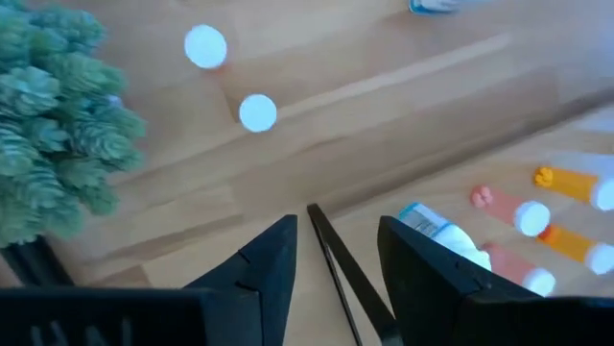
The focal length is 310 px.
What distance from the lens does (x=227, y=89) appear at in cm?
26.9

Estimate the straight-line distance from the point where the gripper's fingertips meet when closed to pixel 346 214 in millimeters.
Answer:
169

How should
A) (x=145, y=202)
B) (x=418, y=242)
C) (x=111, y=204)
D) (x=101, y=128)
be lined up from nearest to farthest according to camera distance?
(x=418, y=242) → (x=101, y=128) → (x=111, y=204) → (x=145, y=202)

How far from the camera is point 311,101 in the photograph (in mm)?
287

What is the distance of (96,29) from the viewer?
0.174 meters

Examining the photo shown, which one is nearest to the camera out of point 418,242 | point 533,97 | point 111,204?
point 418,242

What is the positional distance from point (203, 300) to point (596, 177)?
342mm

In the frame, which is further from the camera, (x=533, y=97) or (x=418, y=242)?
(x=533, y=97)

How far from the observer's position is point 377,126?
0.306m

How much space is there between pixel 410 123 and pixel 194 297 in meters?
0.307

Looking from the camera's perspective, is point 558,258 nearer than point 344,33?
No

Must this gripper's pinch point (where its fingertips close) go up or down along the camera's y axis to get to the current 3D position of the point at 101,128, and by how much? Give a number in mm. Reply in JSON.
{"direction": "up", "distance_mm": 44}

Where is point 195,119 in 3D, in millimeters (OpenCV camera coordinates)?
(-100, -49, 270)

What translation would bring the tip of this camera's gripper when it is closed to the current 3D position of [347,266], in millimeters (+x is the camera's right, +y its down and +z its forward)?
(14, 39, 91)

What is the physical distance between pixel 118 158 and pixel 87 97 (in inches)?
1.43

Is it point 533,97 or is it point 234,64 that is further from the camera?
point 533,97

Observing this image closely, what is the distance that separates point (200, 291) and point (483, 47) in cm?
35.7

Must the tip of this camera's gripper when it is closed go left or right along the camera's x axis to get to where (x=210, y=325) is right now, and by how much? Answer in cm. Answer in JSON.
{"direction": "left", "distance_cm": 2.2}

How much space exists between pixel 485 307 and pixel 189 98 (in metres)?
0.267

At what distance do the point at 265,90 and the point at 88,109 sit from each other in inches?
5.46

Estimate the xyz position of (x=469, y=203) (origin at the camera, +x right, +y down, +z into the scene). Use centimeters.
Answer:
(15.5, 2.7, 29.9)

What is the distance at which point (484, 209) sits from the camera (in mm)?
299

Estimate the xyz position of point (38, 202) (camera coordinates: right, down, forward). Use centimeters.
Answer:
(-13.3, 1.3, 15.1)

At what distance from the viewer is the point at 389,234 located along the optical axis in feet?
0.288

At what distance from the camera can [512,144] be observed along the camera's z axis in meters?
0.302

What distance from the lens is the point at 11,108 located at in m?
0.137

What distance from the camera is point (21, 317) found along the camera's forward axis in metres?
0.036
